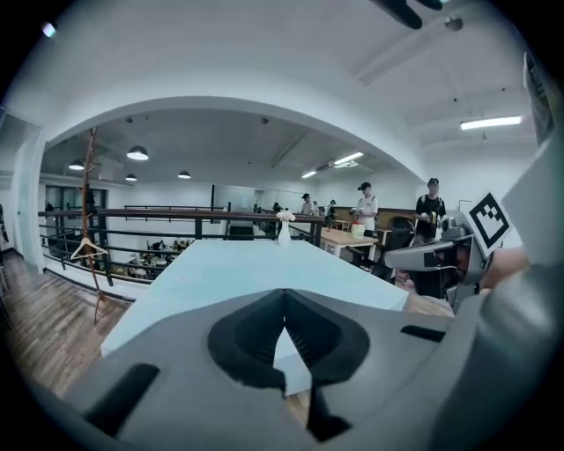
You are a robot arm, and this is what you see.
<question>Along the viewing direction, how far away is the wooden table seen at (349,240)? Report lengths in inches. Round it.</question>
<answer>About 60 in</answer>
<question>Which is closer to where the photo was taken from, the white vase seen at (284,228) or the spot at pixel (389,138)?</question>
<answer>The white vase seen at (284,228)</answer>
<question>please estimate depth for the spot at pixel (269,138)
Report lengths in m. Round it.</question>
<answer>About 3.95 m</answer>
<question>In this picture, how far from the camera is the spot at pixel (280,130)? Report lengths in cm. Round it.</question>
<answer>About 348 cm</answer>
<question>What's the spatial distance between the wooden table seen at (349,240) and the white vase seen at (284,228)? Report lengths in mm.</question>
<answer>About 951 mm</answer>
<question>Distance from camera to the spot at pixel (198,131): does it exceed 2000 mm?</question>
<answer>Yes</answer>
